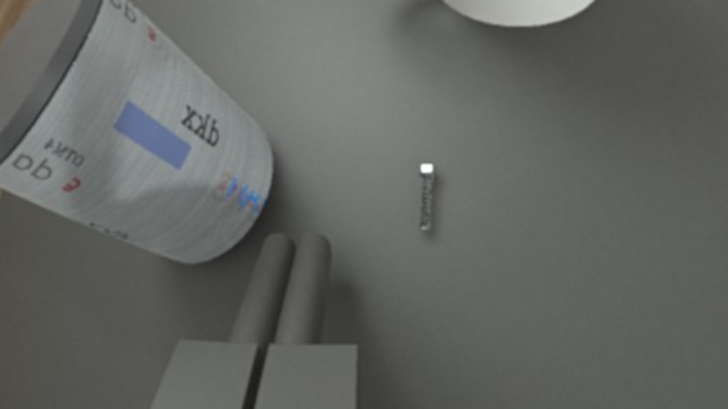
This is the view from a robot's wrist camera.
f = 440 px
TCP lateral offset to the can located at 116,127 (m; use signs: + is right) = -0.044
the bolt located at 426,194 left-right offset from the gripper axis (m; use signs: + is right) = +0.046
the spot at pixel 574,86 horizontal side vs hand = right
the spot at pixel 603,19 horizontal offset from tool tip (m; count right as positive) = +0.128
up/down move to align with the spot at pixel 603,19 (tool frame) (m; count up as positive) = +0.080
